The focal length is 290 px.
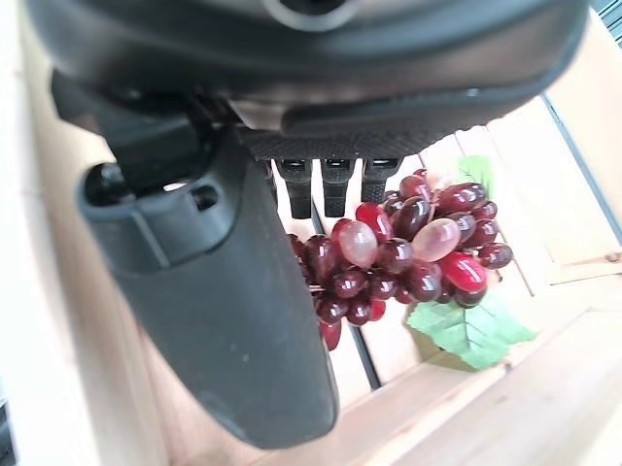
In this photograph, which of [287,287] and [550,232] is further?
[550,232]

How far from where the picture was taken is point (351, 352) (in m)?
0.190

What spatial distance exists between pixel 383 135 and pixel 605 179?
291mm

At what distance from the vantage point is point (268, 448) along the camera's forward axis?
3.57 inches

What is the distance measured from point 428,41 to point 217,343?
0.219ft

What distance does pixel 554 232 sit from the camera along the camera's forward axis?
0.888ft

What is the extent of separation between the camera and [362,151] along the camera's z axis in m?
0.077

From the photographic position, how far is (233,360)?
68 mm

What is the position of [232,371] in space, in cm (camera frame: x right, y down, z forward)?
(-1.9, 3.1, 7.0)

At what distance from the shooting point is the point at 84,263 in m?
0.150

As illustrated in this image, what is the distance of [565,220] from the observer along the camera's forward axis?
264 millimetres

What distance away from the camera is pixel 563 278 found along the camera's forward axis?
0.262 m

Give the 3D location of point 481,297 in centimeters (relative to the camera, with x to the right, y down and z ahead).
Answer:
(10.2, 3.4, 17.3)

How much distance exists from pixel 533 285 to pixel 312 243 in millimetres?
231

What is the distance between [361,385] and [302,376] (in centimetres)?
12.8

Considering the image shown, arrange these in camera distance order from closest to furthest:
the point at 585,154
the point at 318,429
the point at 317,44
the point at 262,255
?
the point at 317,44, the point at 262,255, the point at 318,429, the point at 585,154

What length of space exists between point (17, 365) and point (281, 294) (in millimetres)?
116

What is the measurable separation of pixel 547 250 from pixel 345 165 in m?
0.261

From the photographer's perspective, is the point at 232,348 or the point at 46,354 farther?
the point at 46,354

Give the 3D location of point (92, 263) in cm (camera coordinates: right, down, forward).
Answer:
(-11.6, 1.2, 15.6)

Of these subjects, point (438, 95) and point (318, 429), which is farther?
point (318, 429)

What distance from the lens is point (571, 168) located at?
0.258m

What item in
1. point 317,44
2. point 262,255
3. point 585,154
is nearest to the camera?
point 317,44
